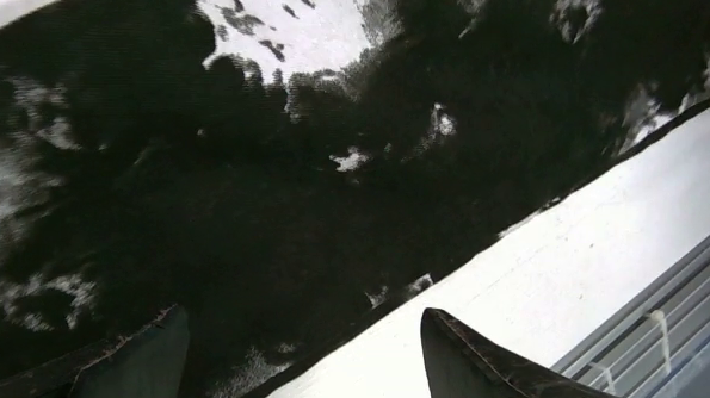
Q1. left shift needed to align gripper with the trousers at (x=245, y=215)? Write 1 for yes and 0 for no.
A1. 1

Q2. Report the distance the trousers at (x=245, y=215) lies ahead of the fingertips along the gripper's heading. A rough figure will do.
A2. 6 cm from the fingertips.

